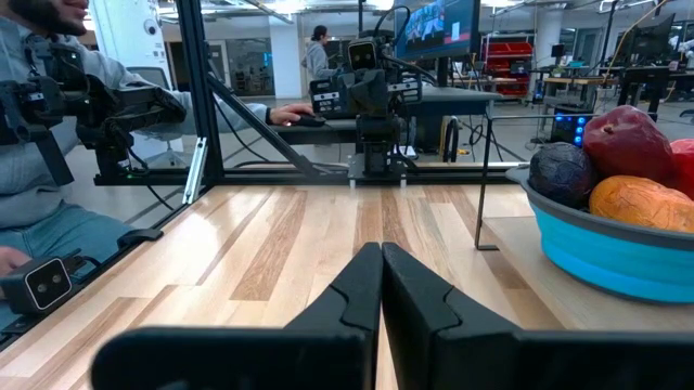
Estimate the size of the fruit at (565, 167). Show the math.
Physical span ≈ 5.4 cm
Edge pixels: (550, 198), (576, 147)
Span in the image = √((576 − 550)² + (198 − 147)²) = 57 px
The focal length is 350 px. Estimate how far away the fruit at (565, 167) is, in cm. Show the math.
Depth = focal length × physical span ÷ span in the image = 350 × 5.4 ÷ 57 = 33.2 cm
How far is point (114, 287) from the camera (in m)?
0.422
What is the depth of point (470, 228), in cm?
54.8
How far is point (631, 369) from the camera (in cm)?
3.6
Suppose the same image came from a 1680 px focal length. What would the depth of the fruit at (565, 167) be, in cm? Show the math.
Depth = focal length × physical span ÷ span in the image = 1680 × 5.4 ÷ 57 = 159.2 cm
